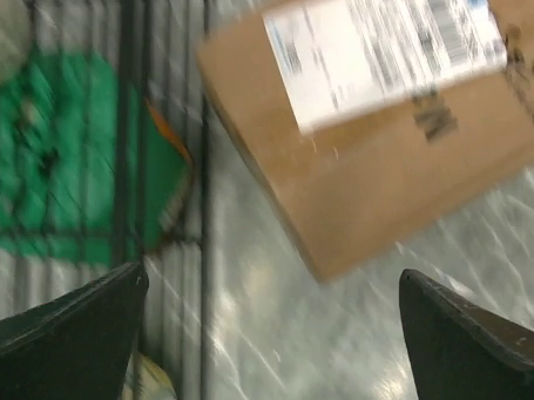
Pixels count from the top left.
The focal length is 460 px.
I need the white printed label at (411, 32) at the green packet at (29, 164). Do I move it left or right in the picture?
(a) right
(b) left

(b) left

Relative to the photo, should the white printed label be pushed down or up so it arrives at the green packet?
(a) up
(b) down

(b) down

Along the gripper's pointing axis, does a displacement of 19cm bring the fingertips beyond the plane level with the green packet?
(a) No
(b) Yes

(b) Yes

